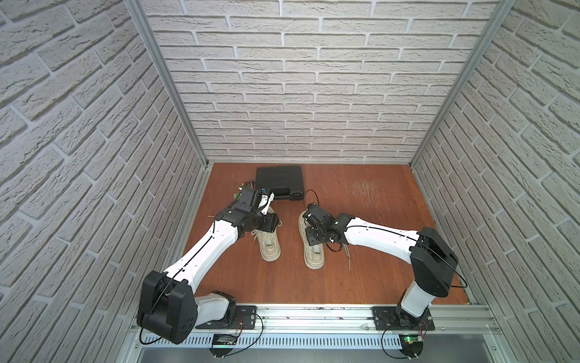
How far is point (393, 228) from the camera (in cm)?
53.9
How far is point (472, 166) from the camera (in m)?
0.845
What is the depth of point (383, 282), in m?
0.839
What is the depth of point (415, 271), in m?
0.473
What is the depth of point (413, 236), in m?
0.496
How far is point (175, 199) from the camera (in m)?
0.987
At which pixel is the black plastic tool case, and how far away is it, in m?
(283, 181), 1.101 m
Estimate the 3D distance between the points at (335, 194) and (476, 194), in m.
0.558
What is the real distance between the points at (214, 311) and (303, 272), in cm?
36.5
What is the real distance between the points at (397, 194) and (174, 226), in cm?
107.1
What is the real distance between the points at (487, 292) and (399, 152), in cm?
72.1
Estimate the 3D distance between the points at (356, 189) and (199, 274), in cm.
84.8
